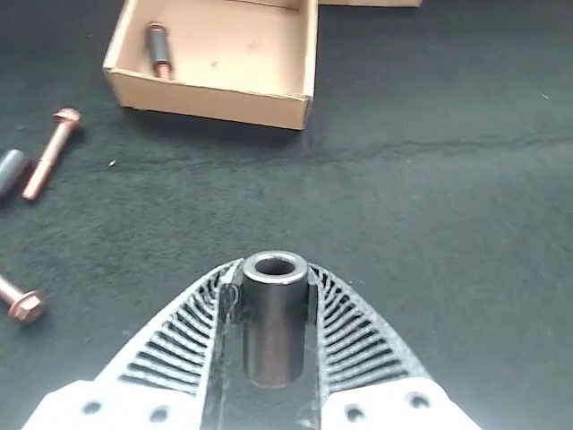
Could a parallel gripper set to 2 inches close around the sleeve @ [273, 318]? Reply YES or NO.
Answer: YES.
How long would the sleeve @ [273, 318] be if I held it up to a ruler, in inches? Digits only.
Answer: 1.7
